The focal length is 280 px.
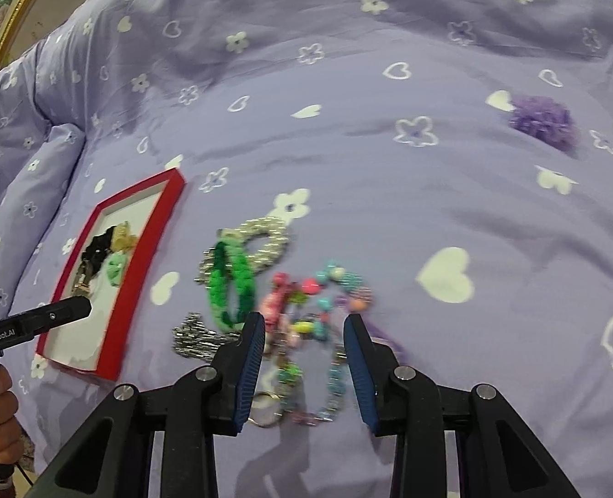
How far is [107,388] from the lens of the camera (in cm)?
19.3

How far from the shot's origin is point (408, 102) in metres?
0.276

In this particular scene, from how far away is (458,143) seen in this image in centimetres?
22.1

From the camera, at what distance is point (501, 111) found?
0.236 m

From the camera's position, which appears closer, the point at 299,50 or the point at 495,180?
the point at 495,180

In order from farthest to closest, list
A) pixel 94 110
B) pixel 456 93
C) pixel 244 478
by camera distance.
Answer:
pixel 94 110
pixel 456 93
pixel 244 478

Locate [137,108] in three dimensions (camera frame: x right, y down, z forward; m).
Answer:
(-0.369, -0.309, 0.477)

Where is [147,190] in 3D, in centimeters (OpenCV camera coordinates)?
(-24.7, -9.0, 38.0)

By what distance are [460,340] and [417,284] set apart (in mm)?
47

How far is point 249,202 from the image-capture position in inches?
11.02

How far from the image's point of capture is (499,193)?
0.177 m

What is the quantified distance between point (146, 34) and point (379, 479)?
27.86 inches

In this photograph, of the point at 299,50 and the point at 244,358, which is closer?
the point at 244,358

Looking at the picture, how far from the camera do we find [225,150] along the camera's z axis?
14.18 inches

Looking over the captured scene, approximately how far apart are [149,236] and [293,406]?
9.78 inches

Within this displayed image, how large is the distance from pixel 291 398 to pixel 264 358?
35 millimetres

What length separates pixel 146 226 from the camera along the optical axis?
0.287 metres

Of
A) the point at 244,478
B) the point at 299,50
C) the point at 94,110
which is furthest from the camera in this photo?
the point at 94,110

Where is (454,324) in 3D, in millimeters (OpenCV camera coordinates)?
(89, 45, 148)

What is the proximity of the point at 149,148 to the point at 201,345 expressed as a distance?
441 mm

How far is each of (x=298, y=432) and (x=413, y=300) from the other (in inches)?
4.20

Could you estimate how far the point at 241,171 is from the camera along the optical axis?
32.0 centimetres

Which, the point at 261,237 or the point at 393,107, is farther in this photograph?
the point at 393,107
